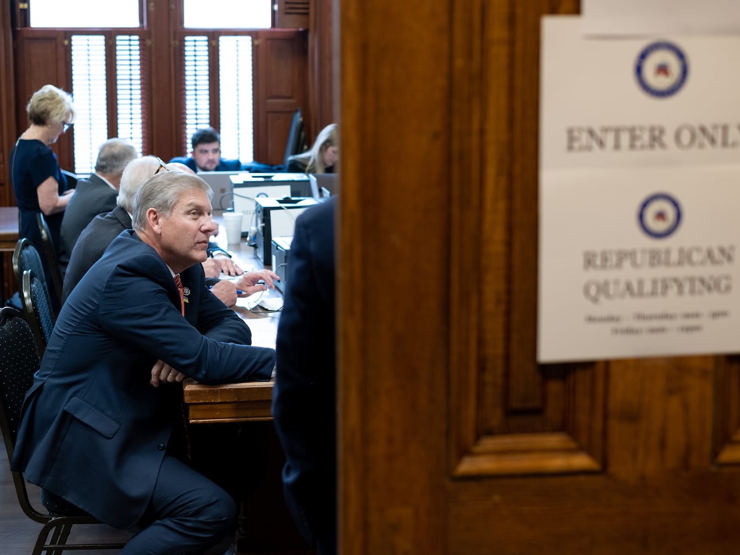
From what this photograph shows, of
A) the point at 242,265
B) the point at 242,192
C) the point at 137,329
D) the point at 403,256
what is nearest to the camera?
the point at 403,256

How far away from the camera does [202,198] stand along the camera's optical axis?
9.34 feet

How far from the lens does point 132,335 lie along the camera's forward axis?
2.44m

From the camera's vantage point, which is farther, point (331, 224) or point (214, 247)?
point (214, 247)

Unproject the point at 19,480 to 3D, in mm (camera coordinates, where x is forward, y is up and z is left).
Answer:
(2530, -559, 964)

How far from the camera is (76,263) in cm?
326

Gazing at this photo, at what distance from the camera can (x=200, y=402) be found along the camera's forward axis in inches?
93.1

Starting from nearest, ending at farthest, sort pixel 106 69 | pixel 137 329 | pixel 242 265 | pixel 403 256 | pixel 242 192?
pixel 403 256 < pixel 137 329 < pixel 242 265 < pixel 242 192 < pixel 106 69

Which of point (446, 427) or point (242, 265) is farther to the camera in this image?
point (242, 265)

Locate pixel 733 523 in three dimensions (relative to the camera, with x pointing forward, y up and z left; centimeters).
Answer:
(107, -29, -43)

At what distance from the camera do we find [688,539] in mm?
1061

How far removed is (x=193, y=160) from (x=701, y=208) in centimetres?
630

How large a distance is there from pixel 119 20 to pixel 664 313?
761 centimetres

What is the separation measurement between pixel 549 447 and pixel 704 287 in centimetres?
25

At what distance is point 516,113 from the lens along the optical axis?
0.97 m

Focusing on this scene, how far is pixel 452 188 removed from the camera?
0.97 m

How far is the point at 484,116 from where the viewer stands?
0.97 m

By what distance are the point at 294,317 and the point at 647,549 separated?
0.63 m

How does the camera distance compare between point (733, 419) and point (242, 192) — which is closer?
point (733, 419)

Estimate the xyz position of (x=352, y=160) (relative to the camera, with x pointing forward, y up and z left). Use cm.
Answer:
(95, 12, 2)

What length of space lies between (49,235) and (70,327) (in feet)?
8.10

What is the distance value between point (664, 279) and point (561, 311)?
0.40ft

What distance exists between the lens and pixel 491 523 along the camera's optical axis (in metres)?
1.03
